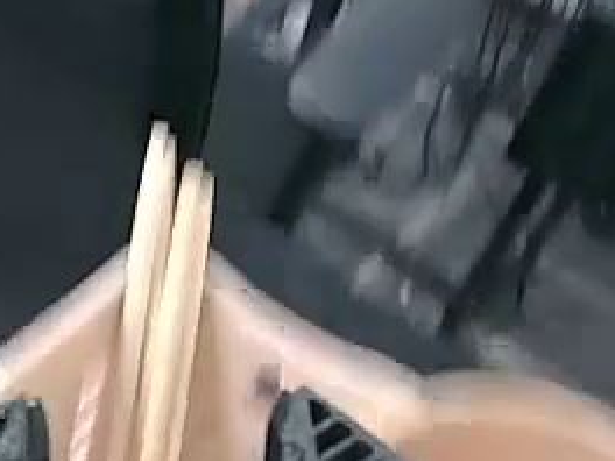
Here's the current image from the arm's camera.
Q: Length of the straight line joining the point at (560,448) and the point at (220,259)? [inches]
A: ~10.2 inches.
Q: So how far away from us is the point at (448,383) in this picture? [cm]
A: ~45.9 centimetres.
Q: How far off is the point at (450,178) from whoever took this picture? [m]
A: ~1.734 metres.
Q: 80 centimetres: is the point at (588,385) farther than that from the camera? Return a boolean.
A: True
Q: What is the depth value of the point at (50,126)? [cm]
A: ~50.2 centimetres.
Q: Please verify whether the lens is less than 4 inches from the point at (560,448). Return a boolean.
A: False
